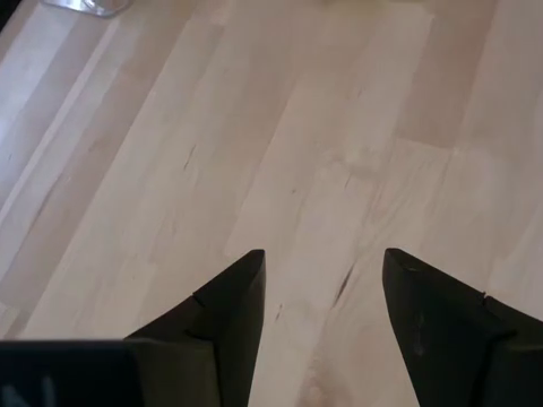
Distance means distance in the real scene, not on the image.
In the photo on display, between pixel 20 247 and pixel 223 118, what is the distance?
0.22 meters

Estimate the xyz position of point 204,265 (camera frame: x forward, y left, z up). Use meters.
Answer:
(0.293, 0.053, -0.049)

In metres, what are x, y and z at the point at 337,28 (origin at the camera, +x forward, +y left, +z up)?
(0.331, -0.060, 0.159)

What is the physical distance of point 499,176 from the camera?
10.08 inches

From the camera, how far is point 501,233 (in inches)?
9.61

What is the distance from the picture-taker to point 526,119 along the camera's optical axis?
0.26m

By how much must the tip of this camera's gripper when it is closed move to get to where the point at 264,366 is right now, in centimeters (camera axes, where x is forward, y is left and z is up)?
(14.9, 2.0, -9.6)

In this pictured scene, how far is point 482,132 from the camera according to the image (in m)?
0.27

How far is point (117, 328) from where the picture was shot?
0.971 ft

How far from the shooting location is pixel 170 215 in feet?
1.03

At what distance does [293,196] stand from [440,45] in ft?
0.58

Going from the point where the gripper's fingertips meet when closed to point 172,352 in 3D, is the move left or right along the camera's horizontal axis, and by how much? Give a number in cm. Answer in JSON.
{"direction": "left", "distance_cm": 2.7}

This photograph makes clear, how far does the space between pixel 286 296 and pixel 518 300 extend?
15.5 cm

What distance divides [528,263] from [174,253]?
260 mm

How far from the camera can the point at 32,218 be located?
1.158ft

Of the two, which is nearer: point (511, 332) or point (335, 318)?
point (511, 332)

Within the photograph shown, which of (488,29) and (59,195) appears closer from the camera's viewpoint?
(488,29)

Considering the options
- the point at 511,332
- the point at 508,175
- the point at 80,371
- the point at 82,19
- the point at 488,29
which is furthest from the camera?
the point at 82,19

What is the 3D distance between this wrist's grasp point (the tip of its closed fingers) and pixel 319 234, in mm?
170

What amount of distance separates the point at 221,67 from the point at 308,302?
232 mm

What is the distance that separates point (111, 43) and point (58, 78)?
69 millimetres

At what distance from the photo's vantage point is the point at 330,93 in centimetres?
31.2

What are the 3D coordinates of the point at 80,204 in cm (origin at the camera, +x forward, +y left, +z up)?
(34.4, 17.5, -0.1)

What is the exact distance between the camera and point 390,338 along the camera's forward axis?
242 millimetres

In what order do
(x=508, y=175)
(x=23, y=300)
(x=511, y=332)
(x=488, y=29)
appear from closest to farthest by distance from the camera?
(x=511, y=332), (x=508, y=175), (x=488, y=29), (x=23, y=300)

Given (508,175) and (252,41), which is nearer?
(508,175)

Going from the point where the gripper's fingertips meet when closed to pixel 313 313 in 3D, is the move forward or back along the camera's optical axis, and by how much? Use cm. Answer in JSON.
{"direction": "forward", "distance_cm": 15.2}
